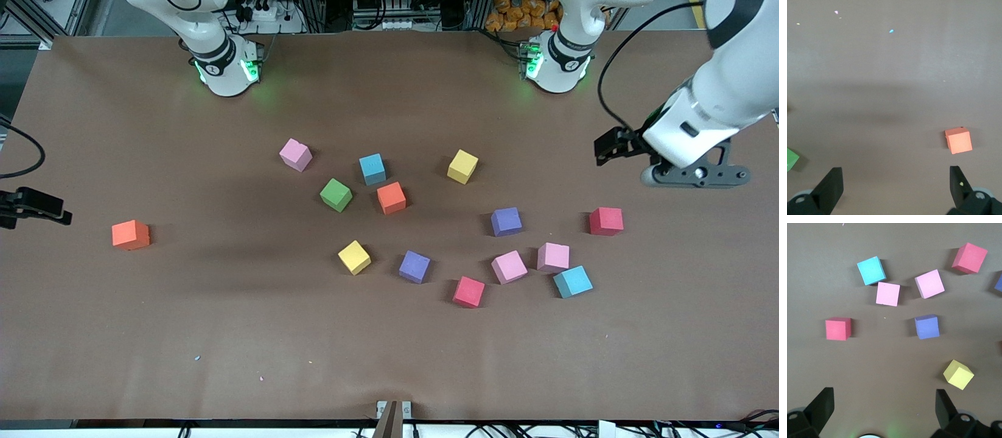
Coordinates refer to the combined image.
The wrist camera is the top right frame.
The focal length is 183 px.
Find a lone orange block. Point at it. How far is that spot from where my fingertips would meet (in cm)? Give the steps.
Where the fingertips would meet: pixel (896, 168), depth: about 16.4 cm
Lone orange block: pixel (959, 140), depth: about 53.7 cm
Ahead = object depth - fingertip depth = 53.7 - 16.4 = 37.3 cm
Right of the fingertips: about 16.0 cm
Down from the fingertips: about 5.3 cm
Distance = sqrt(ahead^2 + right^2 + down^2) = sqrt(37.3^2 + 16.0^2 + 5.3^2) = 40.9 cm
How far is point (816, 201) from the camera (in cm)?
11.0
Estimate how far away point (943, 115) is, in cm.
58.9
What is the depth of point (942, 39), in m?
0.555
